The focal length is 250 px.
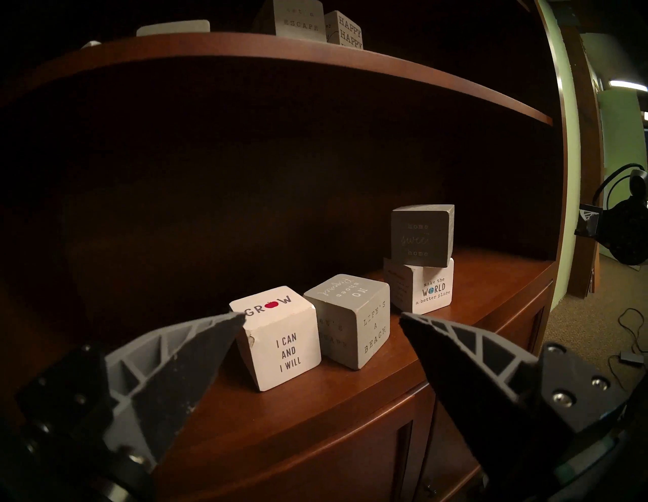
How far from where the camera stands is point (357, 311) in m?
0.242

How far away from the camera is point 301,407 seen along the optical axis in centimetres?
21.8

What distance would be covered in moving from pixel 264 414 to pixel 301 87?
30.3 centimetres

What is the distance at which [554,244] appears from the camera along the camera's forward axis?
1.471 feet

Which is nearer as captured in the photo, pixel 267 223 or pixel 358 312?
pixel 358 312

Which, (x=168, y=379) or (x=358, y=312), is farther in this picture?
(x=358, y=312)

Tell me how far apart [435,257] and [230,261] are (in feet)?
1.103

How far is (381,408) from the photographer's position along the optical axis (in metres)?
0.247

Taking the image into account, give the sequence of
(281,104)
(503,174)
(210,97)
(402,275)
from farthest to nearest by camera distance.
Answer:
1. (503,174)
2. (402,275)
3. (281,104)
4. (210,97)

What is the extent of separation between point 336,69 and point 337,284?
22.2 centimetres

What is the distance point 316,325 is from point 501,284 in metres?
0.349

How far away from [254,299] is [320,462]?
0.181m

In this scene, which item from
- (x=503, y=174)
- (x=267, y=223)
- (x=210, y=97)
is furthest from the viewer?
(x=503, y=174)

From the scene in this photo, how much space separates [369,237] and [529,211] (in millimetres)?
361

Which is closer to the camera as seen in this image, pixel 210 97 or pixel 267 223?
pixel 210 97

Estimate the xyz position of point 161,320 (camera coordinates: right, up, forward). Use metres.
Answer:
(-0.278, -0.123, 0.397)

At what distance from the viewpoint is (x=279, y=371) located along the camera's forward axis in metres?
0.245

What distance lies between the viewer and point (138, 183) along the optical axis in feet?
1.129

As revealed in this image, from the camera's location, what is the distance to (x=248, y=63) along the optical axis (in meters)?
0.155

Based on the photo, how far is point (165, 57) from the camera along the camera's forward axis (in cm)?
12.2

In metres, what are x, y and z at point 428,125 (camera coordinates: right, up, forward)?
(0.201, 0.235, 0.439)

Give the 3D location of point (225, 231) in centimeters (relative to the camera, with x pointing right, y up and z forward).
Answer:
(-16.9, 3.2, 42.1)

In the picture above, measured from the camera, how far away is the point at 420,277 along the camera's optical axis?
13.16 inches
